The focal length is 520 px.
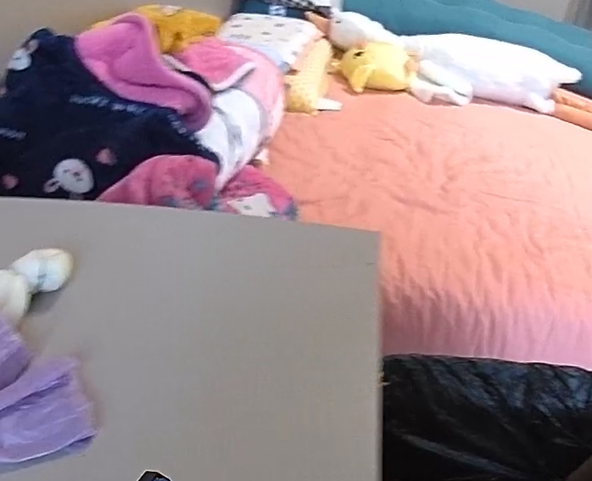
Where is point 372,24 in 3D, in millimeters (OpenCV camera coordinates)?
(208, -677, 1511)

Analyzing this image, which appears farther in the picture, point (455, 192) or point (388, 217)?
point (455, 192)

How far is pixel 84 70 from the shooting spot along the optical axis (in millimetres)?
516

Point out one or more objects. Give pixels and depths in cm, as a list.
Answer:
- grey table (220, 330): 30.2 cm
- orange sheet (544, 226): 95.1 cm
- bin (561, 397): 40.0 cm

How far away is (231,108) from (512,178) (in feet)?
2.131

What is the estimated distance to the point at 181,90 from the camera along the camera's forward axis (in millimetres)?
551

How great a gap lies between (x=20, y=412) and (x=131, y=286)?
113mm

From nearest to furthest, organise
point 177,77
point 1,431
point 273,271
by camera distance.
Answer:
point 1,431 → point 273,271 → point 177,77

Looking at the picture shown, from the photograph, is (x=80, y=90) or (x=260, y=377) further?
(x=80, y=90)

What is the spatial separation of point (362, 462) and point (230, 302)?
131 millimetres

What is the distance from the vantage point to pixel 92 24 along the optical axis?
0.797m

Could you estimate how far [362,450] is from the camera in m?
0.244

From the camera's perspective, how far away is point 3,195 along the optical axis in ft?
1.706

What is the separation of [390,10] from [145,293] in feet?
5.343

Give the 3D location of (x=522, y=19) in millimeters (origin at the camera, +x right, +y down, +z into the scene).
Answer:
(815, -896, 1765)

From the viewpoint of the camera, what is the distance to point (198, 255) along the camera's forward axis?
35.5 cm

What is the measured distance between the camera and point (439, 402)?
414 mm

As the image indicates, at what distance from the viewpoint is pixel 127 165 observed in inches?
20.49
